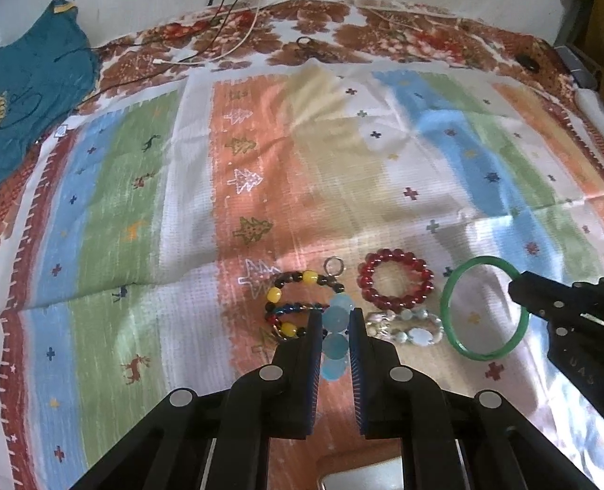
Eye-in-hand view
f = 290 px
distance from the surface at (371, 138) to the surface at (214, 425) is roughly 39 cm
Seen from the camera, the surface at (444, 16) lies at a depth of 64 cm.
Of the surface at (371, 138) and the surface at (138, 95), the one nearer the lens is the surface at (371, 138).
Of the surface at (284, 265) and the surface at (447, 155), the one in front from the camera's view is the surface at (284, 265).
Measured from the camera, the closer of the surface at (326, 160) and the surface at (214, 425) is the surface at (214, 425).
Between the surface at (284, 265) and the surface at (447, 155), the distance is 29 cm.
